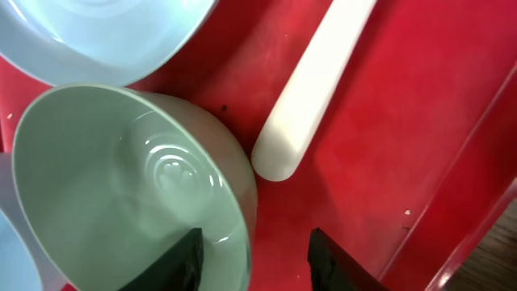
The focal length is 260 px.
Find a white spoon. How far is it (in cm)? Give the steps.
Position in the image: (311, 97)
Opposite edges: (292, 75), (332, 95)
Span in pixels = √((332 − 292)² + (95 − 75)²) = 45 px
Physical span ≈ 1.7 cm
Depth = focal length × physical span / span in pixels = 260 × 1.7 / 45 = 9.8 cm
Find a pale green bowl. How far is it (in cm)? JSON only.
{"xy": [106, 186], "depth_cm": 14.9}
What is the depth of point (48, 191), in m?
0.13
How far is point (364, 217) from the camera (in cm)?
12.2
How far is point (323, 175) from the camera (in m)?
0.12
